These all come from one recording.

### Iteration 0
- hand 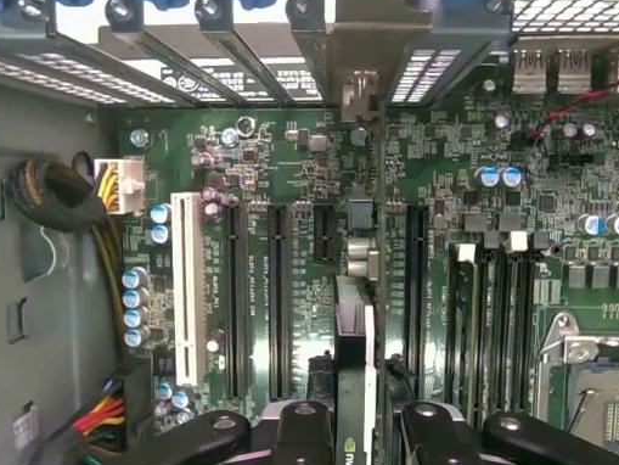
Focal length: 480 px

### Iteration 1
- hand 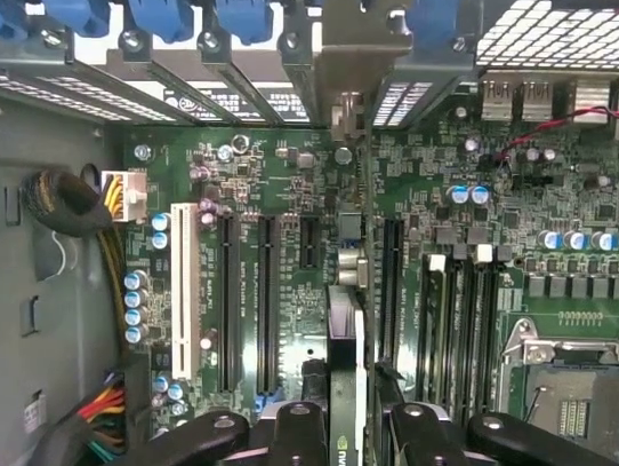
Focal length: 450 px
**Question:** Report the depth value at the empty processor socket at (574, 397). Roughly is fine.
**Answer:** 220 millimeters

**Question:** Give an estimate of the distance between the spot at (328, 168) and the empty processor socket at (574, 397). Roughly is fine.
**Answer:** 170 millimeters

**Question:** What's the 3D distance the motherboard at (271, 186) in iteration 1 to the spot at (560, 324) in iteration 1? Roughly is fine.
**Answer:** 160 millimeters

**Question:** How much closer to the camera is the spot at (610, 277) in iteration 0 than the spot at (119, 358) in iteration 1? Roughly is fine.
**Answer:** 32 millimeters

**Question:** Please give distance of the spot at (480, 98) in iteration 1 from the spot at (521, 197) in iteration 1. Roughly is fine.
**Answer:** 52 millimeters

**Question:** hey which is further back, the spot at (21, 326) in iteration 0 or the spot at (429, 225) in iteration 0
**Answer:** the spot at (429, 225) in iteration 0

